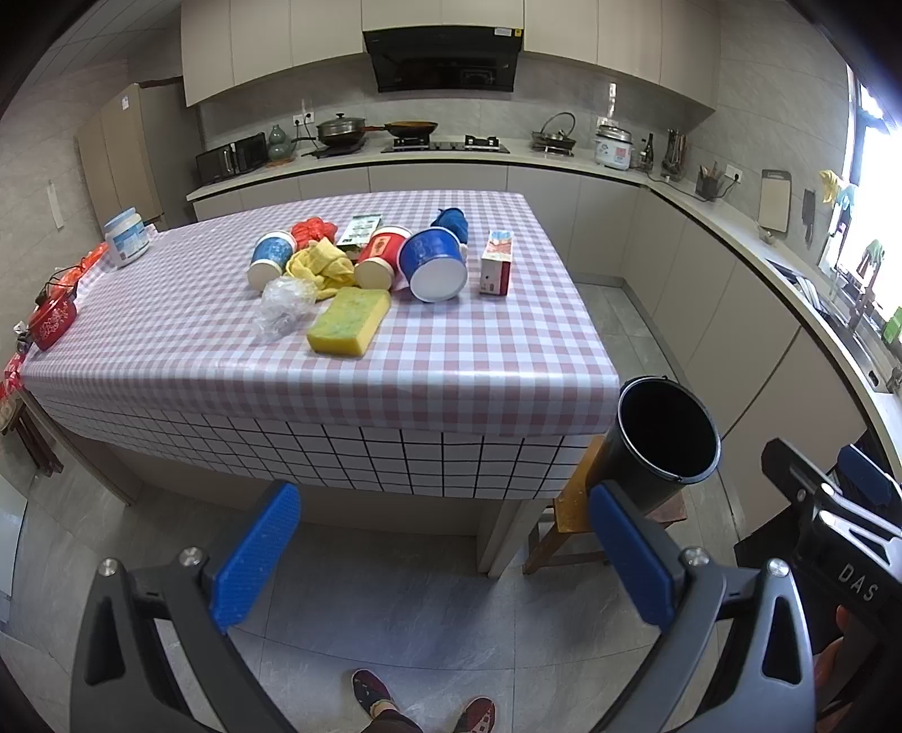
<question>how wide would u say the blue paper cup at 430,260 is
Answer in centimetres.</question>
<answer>7.0 centimetres.</answer>
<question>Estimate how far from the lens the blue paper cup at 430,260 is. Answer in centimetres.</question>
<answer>36.5 centimetres.</answer>
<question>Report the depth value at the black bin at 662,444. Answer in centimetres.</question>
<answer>65.4 centimetres.</answer>
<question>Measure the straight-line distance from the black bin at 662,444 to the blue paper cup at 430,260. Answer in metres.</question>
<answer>0.651 metres.</answer>
